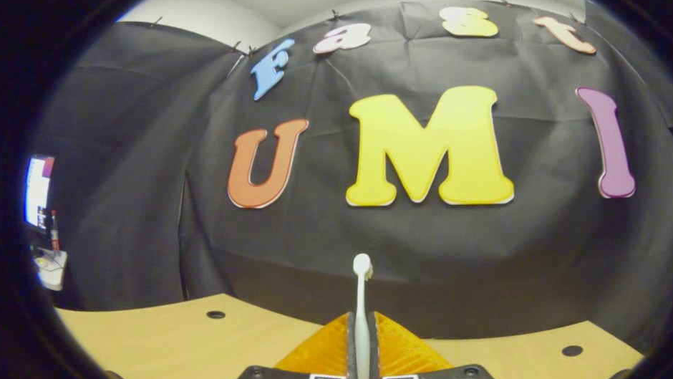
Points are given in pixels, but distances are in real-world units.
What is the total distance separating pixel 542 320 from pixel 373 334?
481 mm

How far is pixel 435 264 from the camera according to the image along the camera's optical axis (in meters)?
0.386

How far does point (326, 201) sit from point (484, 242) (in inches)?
14.18

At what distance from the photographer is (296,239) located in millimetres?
551

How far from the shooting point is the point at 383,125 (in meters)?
0.515

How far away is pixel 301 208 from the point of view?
57.1 centimetres

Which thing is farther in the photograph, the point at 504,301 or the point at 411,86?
the point at 411,86

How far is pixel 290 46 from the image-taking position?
2.802 feet

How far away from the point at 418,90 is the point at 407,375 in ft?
1.954

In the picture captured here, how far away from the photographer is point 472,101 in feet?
1.365

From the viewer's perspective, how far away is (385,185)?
18.74 inches

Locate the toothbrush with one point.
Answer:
[360,304]

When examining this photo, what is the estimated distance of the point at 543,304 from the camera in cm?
25.4

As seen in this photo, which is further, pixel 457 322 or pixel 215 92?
pixel 215 92

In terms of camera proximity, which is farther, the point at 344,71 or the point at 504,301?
the point at 344,71

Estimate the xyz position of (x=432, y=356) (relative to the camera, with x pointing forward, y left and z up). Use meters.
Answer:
(0.070, -0.041, -0.085)

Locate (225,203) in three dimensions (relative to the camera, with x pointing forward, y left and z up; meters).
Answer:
(0.763, 0.408, -0.046)

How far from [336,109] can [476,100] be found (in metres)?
0.370
